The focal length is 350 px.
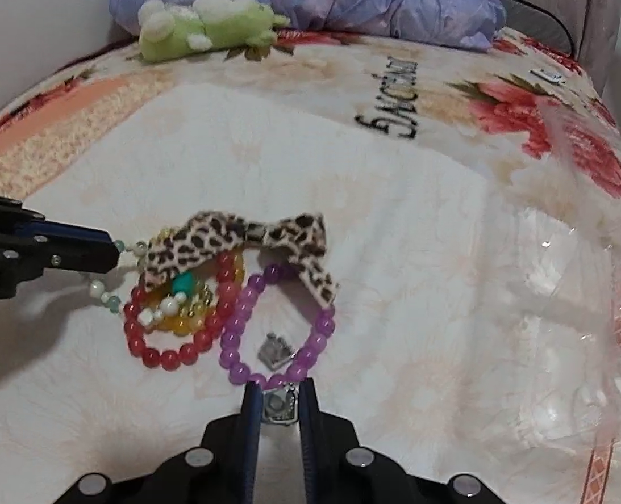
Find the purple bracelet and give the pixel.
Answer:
[282, 319]

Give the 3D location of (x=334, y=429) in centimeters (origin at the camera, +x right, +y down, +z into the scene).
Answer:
(0.7, 4.9, 8.7)

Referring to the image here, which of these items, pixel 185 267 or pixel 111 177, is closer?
pixel 185 267

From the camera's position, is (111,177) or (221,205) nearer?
(221,205)

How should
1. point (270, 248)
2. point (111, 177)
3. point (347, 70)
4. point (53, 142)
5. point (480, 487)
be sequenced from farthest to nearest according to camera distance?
1. point (347, 70)
2. point (53, 142)
3. point (111, 177)
4. point (270, 248)
5. point (480, 487)

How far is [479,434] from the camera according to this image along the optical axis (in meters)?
0.13

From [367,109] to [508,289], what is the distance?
211 mm

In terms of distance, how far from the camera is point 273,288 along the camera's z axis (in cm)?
18.6

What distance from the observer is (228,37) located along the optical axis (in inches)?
17.79

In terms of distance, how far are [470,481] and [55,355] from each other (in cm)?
19.9

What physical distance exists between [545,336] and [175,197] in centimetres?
25.6

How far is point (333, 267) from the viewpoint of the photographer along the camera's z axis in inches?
7.65

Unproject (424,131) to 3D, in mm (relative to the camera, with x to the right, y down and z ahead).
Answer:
(102, -110, 289)

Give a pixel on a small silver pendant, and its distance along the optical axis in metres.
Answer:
(279, 408), 0.132 metres

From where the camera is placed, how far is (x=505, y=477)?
0.11 m

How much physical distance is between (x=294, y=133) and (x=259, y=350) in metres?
0.19

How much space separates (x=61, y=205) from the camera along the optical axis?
23.2 cm

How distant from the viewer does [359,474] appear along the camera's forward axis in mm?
67

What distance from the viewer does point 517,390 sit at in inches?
5.65
